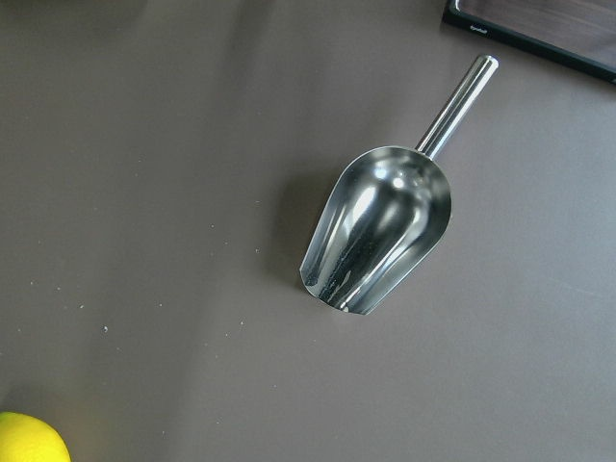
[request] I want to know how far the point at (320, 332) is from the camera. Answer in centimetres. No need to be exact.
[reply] The camera is 39 cm from the point at (320, 332).
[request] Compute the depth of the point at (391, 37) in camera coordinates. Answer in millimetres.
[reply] Somewhere near 402 mm.
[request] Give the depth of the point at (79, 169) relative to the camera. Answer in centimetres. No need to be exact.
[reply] It's 38 cm away.
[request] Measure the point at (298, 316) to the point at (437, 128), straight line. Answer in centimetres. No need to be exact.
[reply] My estimate is 19 cm.
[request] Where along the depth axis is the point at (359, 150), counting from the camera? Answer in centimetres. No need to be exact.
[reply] That's 40 cm.
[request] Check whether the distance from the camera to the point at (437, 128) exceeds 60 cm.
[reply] No
